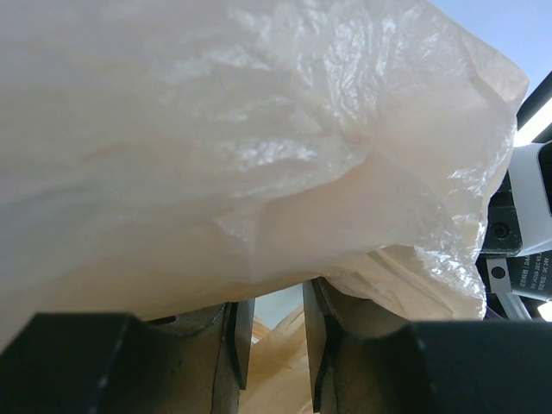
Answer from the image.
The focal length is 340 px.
camera range to the surface at column 338, row 128:
0.09 m.
the surface at column 290, row 94 distance from viewpoint:
0.09 m.
the surface at column 109, row 53 depth:
0.08 m.
